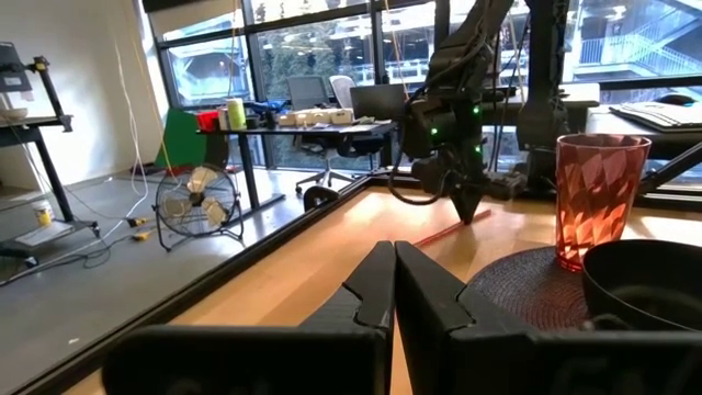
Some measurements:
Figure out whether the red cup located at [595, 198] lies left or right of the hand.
I'd say right.
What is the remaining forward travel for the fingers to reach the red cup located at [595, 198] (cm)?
The red cup located at [595, 198] is 29.4 cm ahead.
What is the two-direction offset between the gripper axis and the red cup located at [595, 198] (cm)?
Aligning the claw with the red cup located at [595, 198] in the gripper frame takes 27.1 cm to the right and 8.3 cm down.
